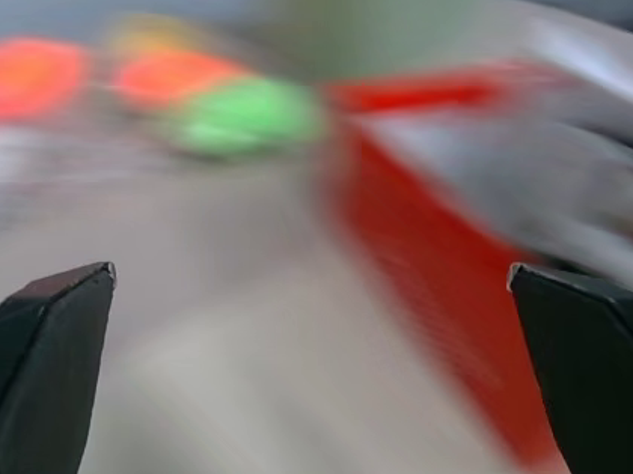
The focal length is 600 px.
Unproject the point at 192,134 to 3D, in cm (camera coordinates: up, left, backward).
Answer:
(6.8, 8.3, -39.3)

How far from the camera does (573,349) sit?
0.285 feet

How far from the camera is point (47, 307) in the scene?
2.80 inches

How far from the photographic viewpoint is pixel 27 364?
63mm

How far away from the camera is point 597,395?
8.0 cm

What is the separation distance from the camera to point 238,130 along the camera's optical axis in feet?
1.291

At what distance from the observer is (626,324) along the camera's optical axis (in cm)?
7.6

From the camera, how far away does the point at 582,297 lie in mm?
85

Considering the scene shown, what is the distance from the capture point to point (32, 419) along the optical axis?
0.063 metres

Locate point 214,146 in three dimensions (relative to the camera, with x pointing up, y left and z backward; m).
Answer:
(0.059, 0.067, -0.388)

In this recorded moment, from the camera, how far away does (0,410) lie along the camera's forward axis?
0.058 metres

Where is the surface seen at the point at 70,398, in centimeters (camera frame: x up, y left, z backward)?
(-2.1, 3.3, -7.5)
